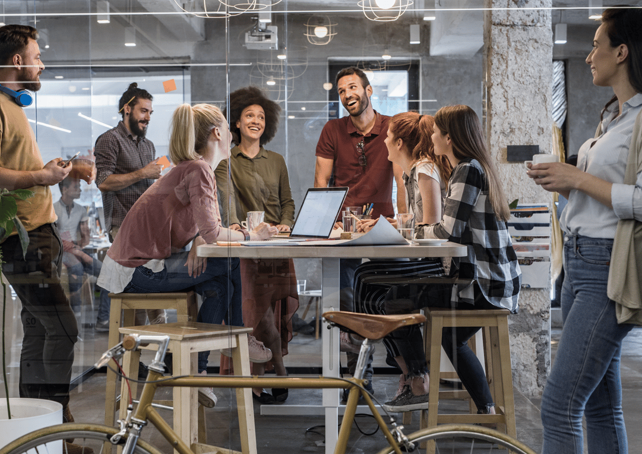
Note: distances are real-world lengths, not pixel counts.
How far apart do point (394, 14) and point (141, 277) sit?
5.23 ft

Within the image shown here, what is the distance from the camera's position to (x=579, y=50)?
2.47 meters

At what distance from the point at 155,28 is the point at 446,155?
50.0 inches

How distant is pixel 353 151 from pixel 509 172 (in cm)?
71

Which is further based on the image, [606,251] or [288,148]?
[288,148]

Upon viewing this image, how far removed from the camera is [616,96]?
1.81m

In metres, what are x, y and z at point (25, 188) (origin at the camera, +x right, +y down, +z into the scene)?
(-1.16, -0.15, 2.38)

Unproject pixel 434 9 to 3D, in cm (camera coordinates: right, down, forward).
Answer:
(51, -98, 274)

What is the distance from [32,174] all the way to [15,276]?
0.43 m

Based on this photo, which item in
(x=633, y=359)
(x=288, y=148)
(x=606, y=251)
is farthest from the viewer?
(x=288, y=148)

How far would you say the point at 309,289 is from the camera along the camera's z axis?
7.41ft

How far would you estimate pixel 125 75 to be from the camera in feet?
7.62

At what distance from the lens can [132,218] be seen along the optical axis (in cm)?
225

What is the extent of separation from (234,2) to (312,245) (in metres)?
1.03

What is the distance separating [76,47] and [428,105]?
1473 millimetres

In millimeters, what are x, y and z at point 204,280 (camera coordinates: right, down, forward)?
(-430, 199, 2238)

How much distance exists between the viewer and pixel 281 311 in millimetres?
2303

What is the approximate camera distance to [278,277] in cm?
226

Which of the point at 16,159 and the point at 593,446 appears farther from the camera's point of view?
the point at 16,159

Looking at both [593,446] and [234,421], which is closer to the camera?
[593,446]

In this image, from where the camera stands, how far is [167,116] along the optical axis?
2264mm

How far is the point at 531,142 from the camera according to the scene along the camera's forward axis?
2.68 meters

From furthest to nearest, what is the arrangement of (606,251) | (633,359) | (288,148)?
(288,148), (633,359), (606,251)
